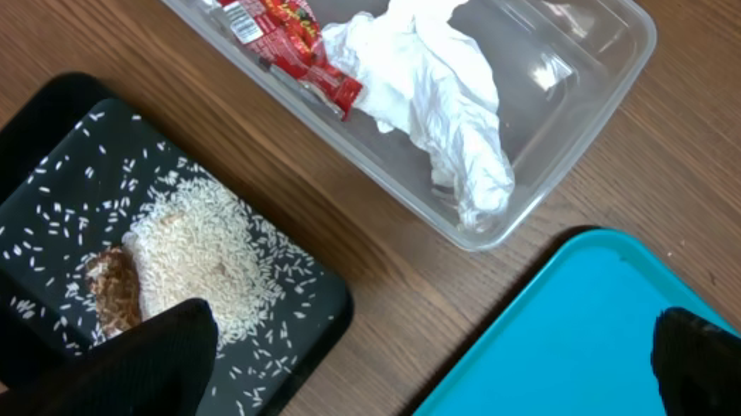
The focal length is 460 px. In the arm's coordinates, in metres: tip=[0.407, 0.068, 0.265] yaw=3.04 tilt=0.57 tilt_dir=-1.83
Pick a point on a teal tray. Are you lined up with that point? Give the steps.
Teal tray: pixel (556, 361)
Going straight down, the gripper lands at: (400, 242)
Gap right in the picture ~ 0.126 m
Gap up in the picture ~ -0.094 m
Picture right, in the arm's axes = (cos(yaw), sin(yaw)) = (cos(3.04), sin(3.04)) = (-0.995, 0.101)
Picture up, in the arm's axes = (-sin(yaw), cos(yaw)) = (-0.101, -0.995)
Move = gap right * picture right + gap up * picture up = 0.126 * (-0.995, 0.101) + (-0.094) * (-0.101, -0.995) = (-0.116, 0.106) m
New position = tip + move = (0.407, 0.068) + (-0.116, 0.106) = (0.291, 0.174) m
Distance to move = sqrt((-0.116)**2 + 0.106**2) = 0.157 m
Lined up (within 0.02 m)? 0.157 >= 0.02, so no
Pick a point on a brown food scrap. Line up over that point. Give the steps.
Brown food scrap: pixel (113, 282)
Going straight down, the gripper lands at: (400, 242)
Gap right in the picture ~ -0.204 m
Gap up in the picture ~ -0.029 m
Picture right, in the arm's axes = (cos(yaw), sin(yaw)) = (cos(3.04), sin(3.04)) = (-0.995, 0.101)
Picture up, in the arm's axes = (-sin(yaw), cos(yaw)) = (-0.101, -0.995)
Move = gap right * picture right + gap up * picture up = -0.204 * (-0.995, 0.101) + (-0.029) * (-0.101, -0.995) = (0.206, 0.008) m
New position = tip + move = (0.407, 0.068) + (0.206, 0.008) = (0.613, 0.076) m
Distance to move = sqrt(0.206**2 + 0.008**2) = 0.206 m
Lined up before moving (within 0.02 m)? 0.206 >= 0.02, so no
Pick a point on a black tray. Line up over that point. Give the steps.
Black tray: pixel (50, 166)
Going straight down, the gripper lands at: (400, 242)
Gap right in the picture ~ -0.267 m
Gap up in the picture ~ 0.055 m
Picture right, in the arm's axes = (cos(yaw), sin(yaw)) = (cos(3.04), sin(3.04)) = (-0.995, 0.101)
Picture up, in the arm's axes = (-sin(yaw), cos(yaw)) = (-0.101, -0.995)
Move = gap right * picture right + gap up * picture up = -0.267 * (-0.995, 0.101) + 0.055 * (-0.101, -0.995) = (0.260, -0.082) m
New position = tip + move = (0.407, 0.068) + (0.260, -0.082) = (0.667, -0.014) m
Distance to move = sqrt(0.260**2 + (-0.082)**2) = 0.273 m
Lined up before moving (within 0.02 m)? 0.273 >= 0.02, so no
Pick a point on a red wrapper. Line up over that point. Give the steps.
Red wrapper: pixel (267, 10)
Going straight down, the gripper lands at: (400, 242)
Gap right in the picture ~ -0.105 m
Gap up in the picture ~ 0.175 m
Picture right, in the arm's axes = (cos(yaw), sin(yaw)) = (cos(3.04), sin(3.04)) = (-0.995, 0.101)
Picture up, in the arm's axes = (-sin(yaw), cos(yaw)) = (-0.101, -0.995)
Move = gap right * picture right + gap up * picture up = -0.105 * (-0.995, 0.101) + 0.175 * (-0.101, -0.995) = (0.087, -0.185) m
New position = tip + move = (0.407, 0.068) + (0.087, -0.185) = (0.494, -0.117) m
Distance to move = sqrt(0.087**2 + (-0.185)**2) = 0.204 m
Lined up before moving (within 0.02 m)? 0.204 >= 0.02, so no
